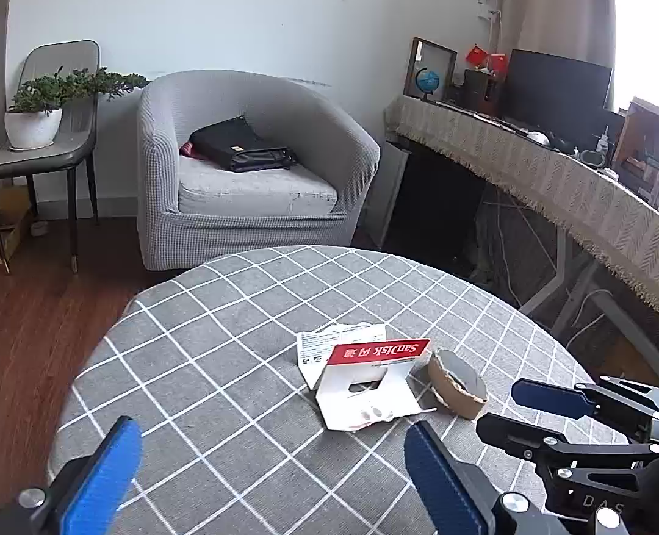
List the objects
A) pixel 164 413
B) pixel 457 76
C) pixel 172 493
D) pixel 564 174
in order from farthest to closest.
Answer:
pixel 457 76
pixel 564 174
pixel 164 413
pixel 172 493

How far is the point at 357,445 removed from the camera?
8.41 inches

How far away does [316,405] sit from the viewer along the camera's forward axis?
0.772 feet

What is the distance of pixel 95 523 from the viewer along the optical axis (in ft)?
0.20

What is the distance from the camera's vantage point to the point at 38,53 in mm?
991

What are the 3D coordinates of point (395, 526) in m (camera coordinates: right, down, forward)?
(0.043, 0.140, 0.170)

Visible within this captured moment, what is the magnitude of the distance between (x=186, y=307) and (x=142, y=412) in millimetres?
105

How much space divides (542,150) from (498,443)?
1001mm

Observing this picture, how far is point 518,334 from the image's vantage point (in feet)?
1.23

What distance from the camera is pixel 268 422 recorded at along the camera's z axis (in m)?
0.21

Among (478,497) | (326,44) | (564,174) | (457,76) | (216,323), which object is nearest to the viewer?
(478,497)

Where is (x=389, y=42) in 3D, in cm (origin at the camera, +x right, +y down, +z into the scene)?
(30.8, -102.9, 147.9)

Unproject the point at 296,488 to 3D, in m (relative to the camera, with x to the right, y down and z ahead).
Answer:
(-0.015, 0.120, 0.179)

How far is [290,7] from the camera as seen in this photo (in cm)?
129.0

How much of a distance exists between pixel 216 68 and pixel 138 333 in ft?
4.70

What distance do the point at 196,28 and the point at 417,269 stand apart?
4.550 feet

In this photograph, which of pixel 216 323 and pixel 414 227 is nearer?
pixel 216 323

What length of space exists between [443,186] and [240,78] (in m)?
0.96

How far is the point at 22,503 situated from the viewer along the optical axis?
4.8 cm

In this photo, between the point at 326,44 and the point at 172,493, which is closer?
the point at 172,493

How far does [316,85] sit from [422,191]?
2.116 feet

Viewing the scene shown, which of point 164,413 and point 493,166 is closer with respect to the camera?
point 164,413

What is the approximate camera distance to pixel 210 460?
18.0 centimetres
